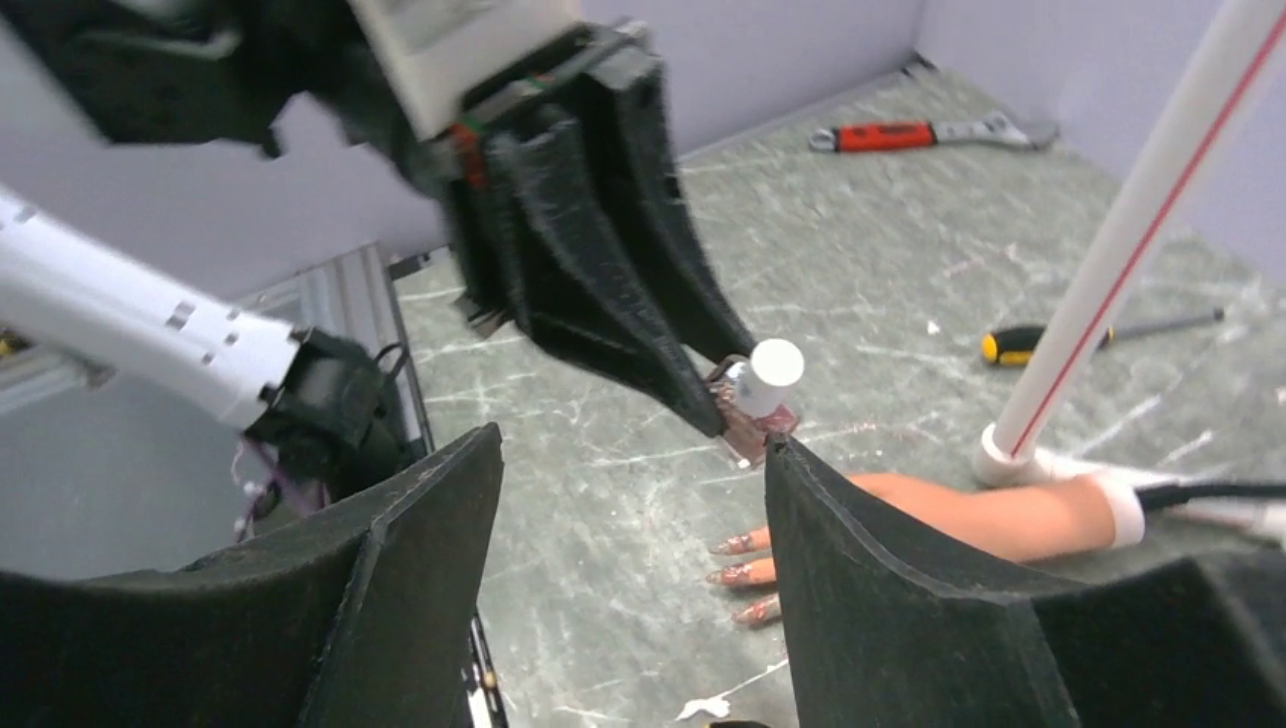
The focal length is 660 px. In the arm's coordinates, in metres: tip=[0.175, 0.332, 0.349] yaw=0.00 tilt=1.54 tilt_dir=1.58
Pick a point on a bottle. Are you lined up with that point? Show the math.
Bottle: pixel (752, 382)
Going straight down, the gripper lands at: (721, 725)
Error right in the picture ~ 0.030 m
Error up in the picture ~ 0.042 m
Picture right, in the arm's axes = (cos(yaw), sin(yaw)) = (cos(0.00), sin(0.00)) = (1.000, 0.000)
Picture up, in the arm's axes = (-sin(yaw), cos(yaw)) = (0.000, 1.000)
Move = error right * picture right + error up * picture up = 0.030 * (1.000, 0.000) + 0.042 * (0.000, 1.000) = (0.030, 0.042) m
Target = tip + move = (0.175, 0.332) + (0.030, 0.042) = (0.205, 0.374) m
Distance to move = sqrt(0.030**2 + 0.042**2) = 0.052 m
Lined up (within 0.02 m)? 0.052 >= 0.02, so no
